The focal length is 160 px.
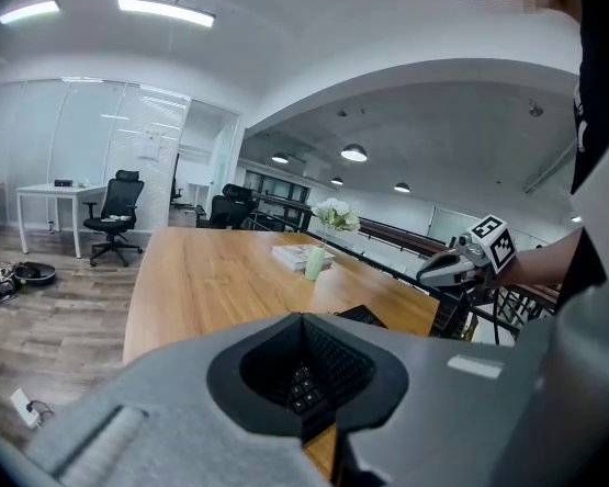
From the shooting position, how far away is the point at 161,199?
215.9cm

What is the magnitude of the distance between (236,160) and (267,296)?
307.1cm

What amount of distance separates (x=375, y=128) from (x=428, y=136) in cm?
120.7

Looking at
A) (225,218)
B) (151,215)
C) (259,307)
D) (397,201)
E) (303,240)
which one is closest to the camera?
(259,307)

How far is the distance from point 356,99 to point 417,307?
3544 millimetres

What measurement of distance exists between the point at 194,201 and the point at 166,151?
286.9 centimetres

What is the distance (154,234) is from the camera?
58.5 cm

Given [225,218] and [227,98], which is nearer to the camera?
[225,218]

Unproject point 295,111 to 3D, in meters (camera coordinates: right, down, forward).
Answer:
(-0.106, -1.721, 1.783)

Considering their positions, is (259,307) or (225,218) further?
(225,218)

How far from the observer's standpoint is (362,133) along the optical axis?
3568mm

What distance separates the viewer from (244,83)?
7.035 ft

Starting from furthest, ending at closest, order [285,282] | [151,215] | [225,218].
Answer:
[151,215]
[225,218]
[285,282]

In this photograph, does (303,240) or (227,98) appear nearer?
(303,240)

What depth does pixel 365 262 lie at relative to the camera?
3.470 feet

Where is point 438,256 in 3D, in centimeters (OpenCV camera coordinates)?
(28.2, 3.0, 29.7)

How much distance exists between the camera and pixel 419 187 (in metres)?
4.765

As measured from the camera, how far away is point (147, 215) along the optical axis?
2.075 m

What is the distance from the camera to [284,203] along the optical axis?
173.7cm

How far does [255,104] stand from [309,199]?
4212 mm

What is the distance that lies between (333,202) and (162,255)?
61.2cm

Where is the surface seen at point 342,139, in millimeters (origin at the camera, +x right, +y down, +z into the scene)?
(1132, -2995, 4225)

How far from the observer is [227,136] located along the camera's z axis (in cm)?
274.9
